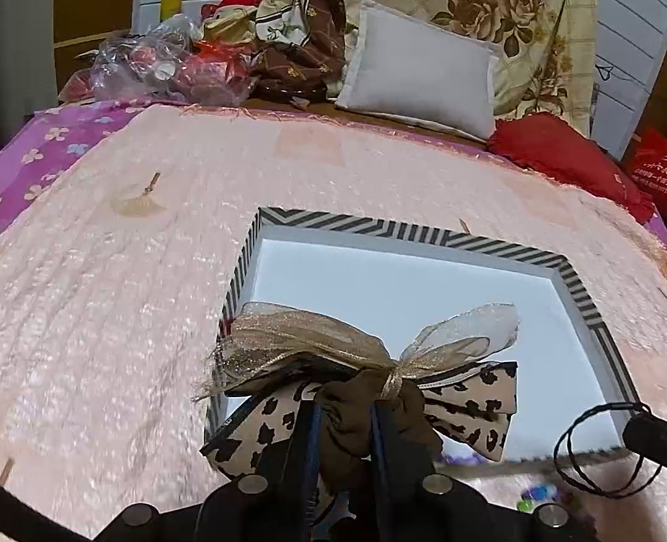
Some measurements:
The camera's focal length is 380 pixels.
Query: What's the depth of the leopard bow located at (365,394) in this frame? Give it in cm.
Result: 11.6
Query: Which of the point at (540,331) and the point at (417,35) is at the greater distance from the camera?
Result: point at (417,35)
Query: depth from camera for the point at (389,362)
Give it in cm.
Result: 12.8
